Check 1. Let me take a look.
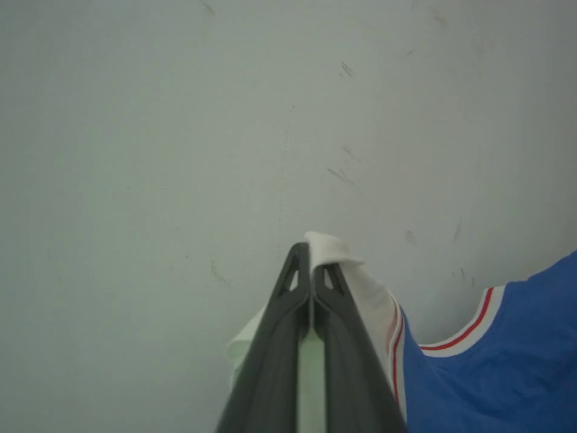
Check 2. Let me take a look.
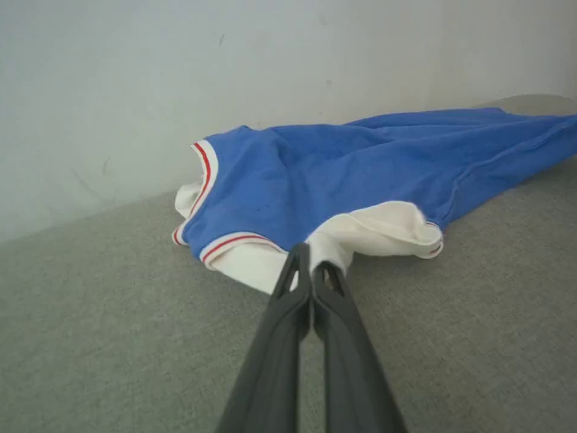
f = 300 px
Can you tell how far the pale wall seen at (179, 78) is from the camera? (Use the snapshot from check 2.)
41.5cm
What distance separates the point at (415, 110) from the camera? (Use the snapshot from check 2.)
58.0cm
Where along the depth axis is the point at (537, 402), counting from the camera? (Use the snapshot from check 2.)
14.1cm
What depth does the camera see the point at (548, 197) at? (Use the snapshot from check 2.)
24.3cm
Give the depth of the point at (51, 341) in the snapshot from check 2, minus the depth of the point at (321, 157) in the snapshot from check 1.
-6.3cm
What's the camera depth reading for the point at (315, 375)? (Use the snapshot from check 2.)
15.9cm
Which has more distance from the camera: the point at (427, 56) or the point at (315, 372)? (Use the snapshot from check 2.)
the point at (427, 56)
